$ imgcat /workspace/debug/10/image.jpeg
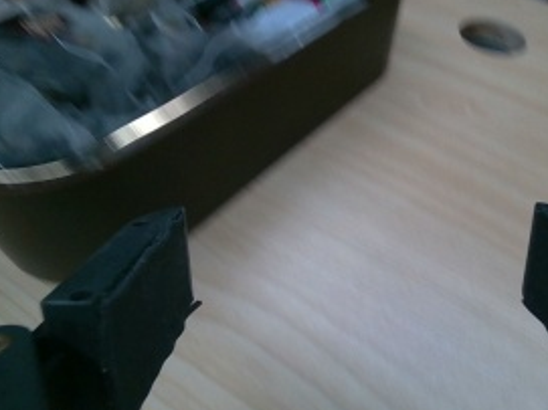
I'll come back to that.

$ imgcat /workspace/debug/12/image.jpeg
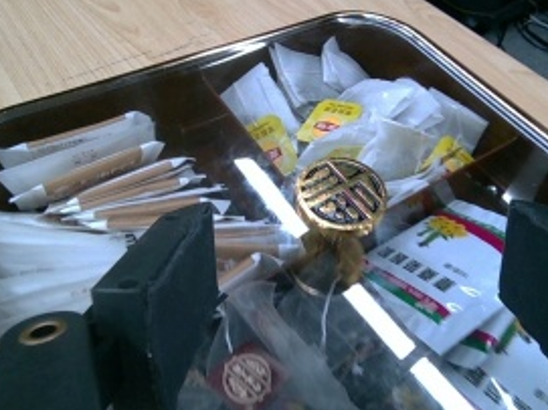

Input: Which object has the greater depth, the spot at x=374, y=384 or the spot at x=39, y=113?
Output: The spot at x=39, y=113 is farther.
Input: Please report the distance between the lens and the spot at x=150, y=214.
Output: I'd say 19.3 cm.
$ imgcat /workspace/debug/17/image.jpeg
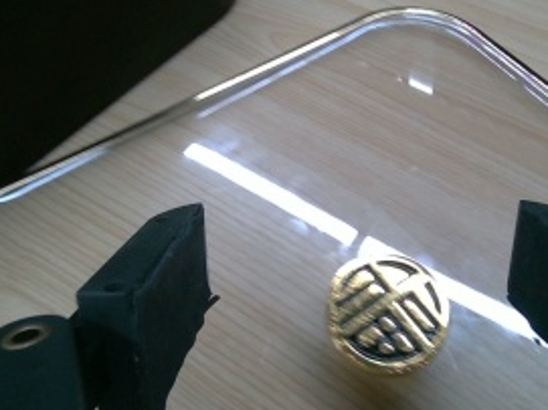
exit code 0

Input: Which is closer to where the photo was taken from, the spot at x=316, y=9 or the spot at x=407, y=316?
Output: The spot at x=407, y=316.
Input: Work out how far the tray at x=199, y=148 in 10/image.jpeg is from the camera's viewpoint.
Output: Looks like 17.6 cm.
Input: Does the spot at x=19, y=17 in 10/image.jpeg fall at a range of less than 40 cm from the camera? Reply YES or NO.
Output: YES
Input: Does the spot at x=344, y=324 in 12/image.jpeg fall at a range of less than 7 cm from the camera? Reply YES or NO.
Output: NO
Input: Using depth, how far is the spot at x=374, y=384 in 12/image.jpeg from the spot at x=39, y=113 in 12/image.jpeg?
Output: Somewhere around 18.2 cm.
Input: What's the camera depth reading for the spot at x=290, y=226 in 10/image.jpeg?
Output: Its depth is about 20.4 cm.
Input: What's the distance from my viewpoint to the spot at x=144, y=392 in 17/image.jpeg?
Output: I'd say 6.9 cm.
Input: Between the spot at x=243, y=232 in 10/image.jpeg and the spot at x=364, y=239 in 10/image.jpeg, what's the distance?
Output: It comes to 5.5 cm.
